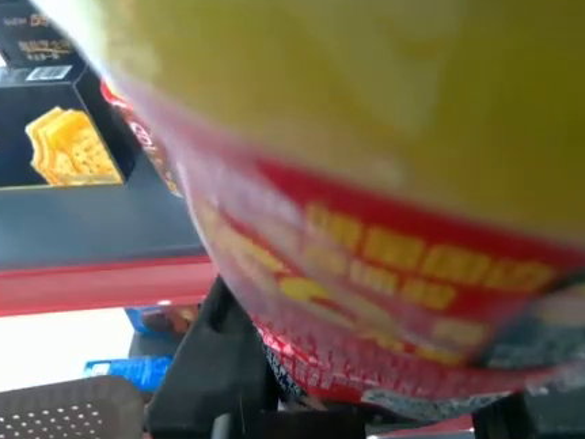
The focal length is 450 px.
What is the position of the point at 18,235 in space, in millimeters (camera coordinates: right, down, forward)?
(-225, 13, 384)

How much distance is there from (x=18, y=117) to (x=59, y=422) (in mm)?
236

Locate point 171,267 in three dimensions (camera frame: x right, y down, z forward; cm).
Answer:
(-9.2, 3.6, 35.1)

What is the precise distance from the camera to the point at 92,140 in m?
0.377

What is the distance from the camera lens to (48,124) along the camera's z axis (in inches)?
14.44

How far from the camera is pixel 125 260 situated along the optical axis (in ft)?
1.174

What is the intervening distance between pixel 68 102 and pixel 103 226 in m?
0.100

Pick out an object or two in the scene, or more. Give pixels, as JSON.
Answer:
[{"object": "noodle cup", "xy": [439, 245]}]

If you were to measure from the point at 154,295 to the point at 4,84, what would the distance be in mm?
192

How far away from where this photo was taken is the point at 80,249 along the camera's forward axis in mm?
369

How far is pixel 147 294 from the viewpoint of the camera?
1.223 feet

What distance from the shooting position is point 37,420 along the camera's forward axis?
347 millimetres

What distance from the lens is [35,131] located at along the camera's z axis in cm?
37.3

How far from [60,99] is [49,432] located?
0.831 feet

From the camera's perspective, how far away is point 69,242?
1.227ft
